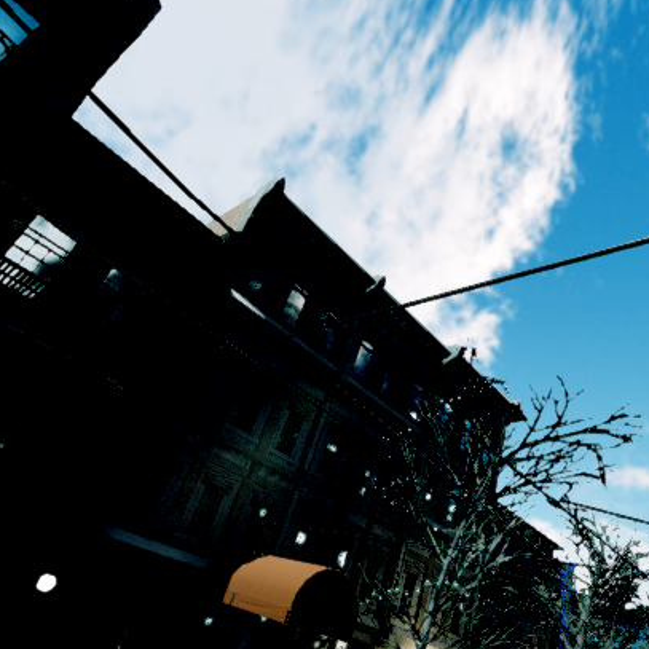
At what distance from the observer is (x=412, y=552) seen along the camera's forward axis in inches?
693

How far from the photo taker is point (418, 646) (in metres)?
12.6

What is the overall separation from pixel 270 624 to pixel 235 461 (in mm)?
4664

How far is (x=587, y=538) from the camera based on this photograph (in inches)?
747

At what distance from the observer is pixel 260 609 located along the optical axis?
416 inches

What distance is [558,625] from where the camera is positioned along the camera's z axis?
17.8 metres

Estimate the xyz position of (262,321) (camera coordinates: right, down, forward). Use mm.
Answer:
(-1728, 7, 15461)

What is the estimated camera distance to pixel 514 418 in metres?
23.5

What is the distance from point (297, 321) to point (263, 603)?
8567mm

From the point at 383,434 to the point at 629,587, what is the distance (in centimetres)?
1405

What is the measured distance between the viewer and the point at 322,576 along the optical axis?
10.6 metres

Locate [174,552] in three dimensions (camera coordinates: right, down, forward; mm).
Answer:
(-3517, 5577, 12510)

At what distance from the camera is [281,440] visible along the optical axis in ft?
51.0

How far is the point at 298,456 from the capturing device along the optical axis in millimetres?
15841

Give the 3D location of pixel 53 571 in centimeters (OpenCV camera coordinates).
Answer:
(-524, 493, 1045)
